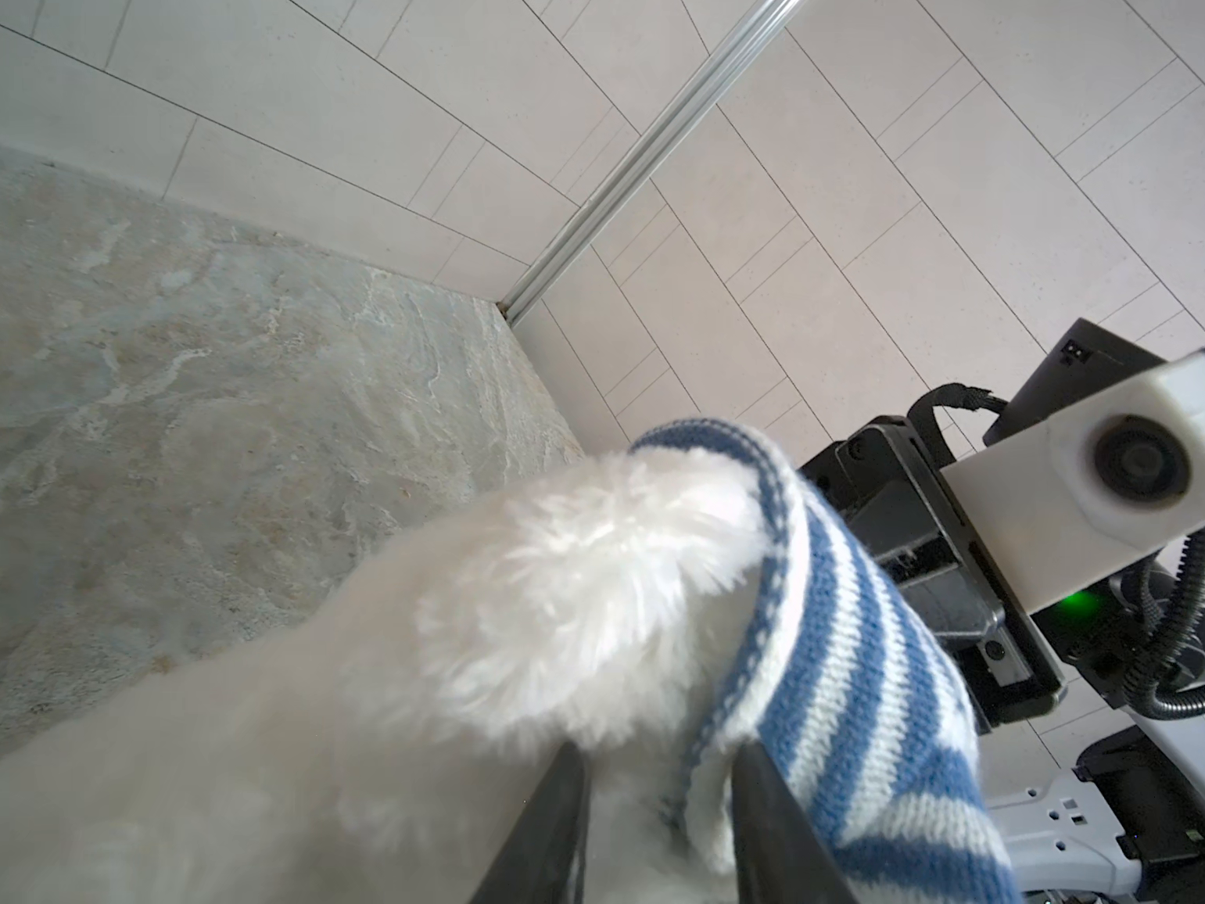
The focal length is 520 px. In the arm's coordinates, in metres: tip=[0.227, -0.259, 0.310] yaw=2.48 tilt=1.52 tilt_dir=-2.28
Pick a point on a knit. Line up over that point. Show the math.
Knit: at (844, 686)
Where the gripper would land: (654, 769)
Gap right in the picture ≈ 0.012 m
Gap up in the picture ≈ 0.004 m
Picture right, in the arm's axes = (cos(yaw), sin(yaw)) = (cos(2.48), sin(2.48)) = (-0.789, 0.614)
Picture up, in the arm's axes = (-sin(yaw), cos(yaw)) = (-0.614, -0.789)
Move = gap right × picture right + gap up × picture up = 0.012 × (-0.789, 0.614) + 0.004 × (-0.614, -0.789) = (-0.012, 0.004) m
Goal = tip + move = (0.227, -0.259) + (-0.012, 0.004) = (0.215, -0.255) m
Length of the move = √((-0.012)² + 0.004²) = 0.013 m
Lined up before the move (within 0.02 m)? 0.013 < 0.02, so yes
